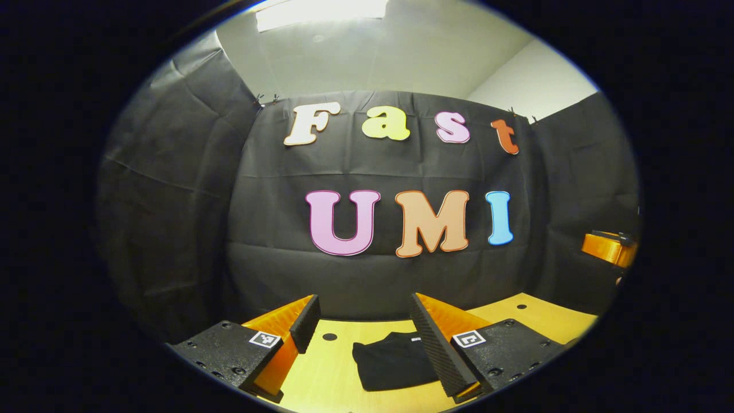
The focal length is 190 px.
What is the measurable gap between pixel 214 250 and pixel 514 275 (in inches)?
56.24

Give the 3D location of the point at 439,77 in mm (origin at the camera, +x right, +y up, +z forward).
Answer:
(802, 1634, 1377)

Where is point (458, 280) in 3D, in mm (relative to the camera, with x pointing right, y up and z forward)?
(386, -344, 641)

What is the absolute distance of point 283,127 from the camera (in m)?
0.785

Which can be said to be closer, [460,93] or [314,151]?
[314,151]

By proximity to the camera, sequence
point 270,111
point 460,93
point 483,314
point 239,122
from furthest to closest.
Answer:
point 460,93, point 270,111, point 239,122, point 483,314

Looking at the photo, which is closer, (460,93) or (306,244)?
(306,244)

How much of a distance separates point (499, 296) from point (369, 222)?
2.572 feet

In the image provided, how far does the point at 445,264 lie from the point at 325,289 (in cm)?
49.3

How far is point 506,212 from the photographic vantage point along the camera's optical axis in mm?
670

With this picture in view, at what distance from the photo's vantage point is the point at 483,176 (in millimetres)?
694

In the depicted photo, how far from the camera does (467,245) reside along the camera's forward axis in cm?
66.0

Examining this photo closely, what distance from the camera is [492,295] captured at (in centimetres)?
62.4

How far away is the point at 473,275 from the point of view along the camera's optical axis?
25.31 inches

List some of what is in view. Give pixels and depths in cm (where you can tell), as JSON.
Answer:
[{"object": "wooden table", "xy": [533, 318]}, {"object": "black garment", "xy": [392, 361]}, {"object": "black cloth wall", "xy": [373, 275], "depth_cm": 65.0}]

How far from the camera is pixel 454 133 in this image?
0.727 m

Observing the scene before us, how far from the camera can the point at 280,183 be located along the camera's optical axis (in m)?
0.723

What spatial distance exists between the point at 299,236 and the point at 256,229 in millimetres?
211
